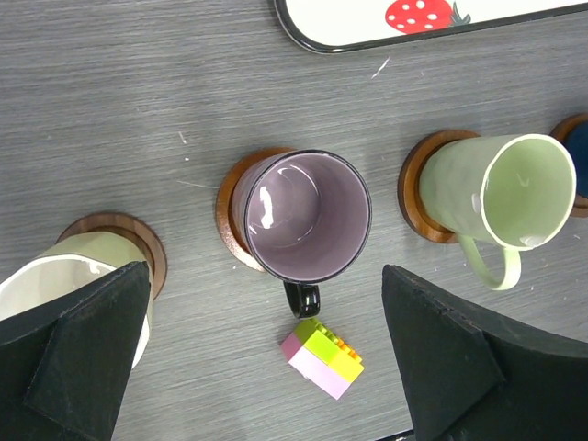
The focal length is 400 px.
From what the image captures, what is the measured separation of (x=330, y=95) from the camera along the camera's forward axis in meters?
0.352

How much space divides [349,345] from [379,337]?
0.109ft

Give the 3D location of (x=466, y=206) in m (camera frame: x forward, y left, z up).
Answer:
(0.312, -0.132, 0.011)

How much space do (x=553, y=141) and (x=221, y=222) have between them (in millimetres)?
263

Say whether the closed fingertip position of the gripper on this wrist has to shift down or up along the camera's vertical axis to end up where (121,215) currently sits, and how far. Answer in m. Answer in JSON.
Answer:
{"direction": "up", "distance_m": 0.023}

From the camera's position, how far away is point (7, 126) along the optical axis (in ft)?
0.933

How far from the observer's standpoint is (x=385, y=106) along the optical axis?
0.368 metres

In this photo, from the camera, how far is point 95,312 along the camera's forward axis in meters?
0.101

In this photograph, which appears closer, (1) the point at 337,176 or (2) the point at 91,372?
(2) the point at 91,372

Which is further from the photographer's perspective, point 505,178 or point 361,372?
point 361,372

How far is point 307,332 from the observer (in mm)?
356

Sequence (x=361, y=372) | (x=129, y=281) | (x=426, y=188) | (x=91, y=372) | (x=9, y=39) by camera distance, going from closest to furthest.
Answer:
(x=91, y=372) < (x=129, y=281) < (x=9, y=39) < (x=426, y=188) < (x=361, y=372)

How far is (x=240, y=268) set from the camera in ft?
1.157

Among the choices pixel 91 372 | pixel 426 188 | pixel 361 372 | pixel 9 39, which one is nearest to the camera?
pixel 91 372

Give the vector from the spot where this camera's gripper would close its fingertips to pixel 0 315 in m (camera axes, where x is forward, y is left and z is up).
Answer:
(0.054, 0.147, -0.033)

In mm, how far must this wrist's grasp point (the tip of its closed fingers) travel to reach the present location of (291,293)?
161

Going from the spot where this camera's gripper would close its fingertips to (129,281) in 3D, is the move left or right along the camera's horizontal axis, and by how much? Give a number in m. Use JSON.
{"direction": "left", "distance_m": 0.043}

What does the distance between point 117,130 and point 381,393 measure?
358mm

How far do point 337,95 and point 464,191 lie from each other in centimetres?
13.4

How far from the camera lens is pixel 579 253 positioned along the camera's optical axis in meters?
0.461

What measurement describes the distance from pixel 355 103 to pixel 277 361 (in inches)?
9.84

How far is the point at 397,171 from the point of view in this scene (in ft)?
1.252

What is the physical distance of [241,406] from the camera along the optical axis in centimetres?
37.3

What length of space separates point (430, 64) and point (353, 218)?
185mm

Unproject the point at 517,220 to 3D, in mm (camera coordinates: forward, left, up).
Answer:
(345, -188, 0)

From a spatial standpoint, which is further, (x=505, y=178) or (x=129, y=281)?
(x=505, y=178)

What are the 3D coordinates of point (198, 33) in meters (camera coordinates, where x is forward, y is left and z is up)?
(0.313, 0.076, 0.150)
